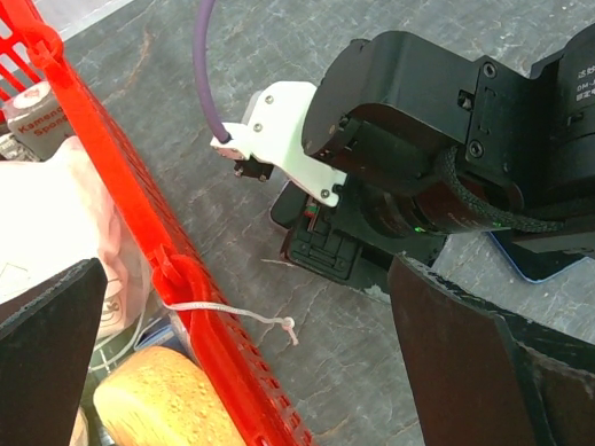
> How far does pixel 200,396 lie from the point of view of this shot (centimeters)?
28 centimeters
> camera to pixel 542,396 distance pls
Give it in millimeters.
76 millimeters
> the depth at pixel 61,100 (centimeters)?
25 centimeters
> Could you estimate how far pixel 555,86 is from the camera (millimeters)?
206 millimeters
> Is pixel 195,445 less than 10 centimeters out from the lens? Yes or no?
no
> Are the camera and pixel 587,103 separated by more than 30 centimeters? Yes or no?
no
